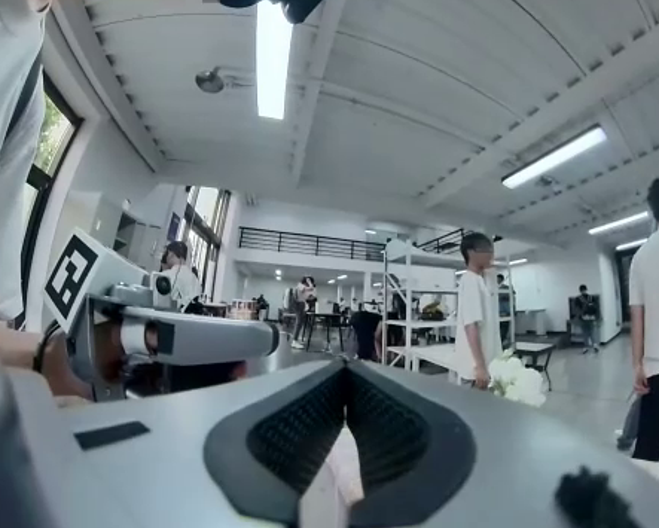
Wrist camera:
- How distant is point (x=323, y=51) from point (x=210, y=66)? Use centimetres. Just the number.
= 102
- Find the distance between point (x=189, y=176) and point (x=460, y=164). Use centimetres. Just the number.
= 364
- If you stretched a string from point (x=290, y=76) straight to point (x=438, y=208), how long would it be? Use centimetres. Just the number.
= 302
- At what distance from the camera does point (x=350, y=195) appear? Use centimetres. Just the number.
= 316
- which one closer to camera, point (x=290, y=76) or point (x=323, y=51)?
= point (x=323, y=51)
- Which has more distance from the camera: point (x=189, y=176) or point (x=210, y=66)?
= point (x=189, y=176)
